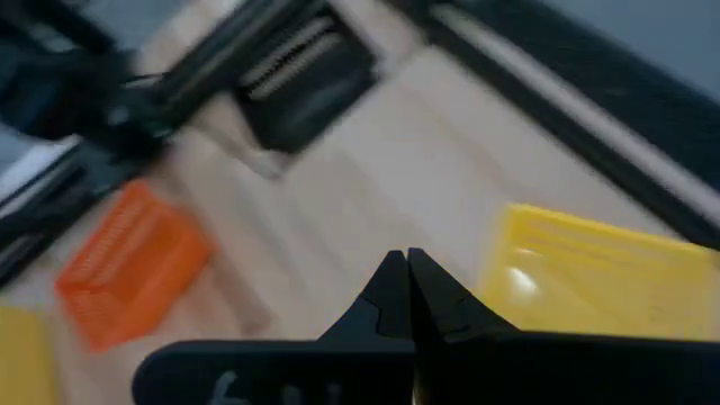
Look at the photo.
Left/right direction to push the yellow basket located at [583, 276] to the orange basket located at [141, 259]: left.
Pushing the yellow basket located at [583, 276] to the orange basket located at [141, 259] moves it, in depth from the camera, farther
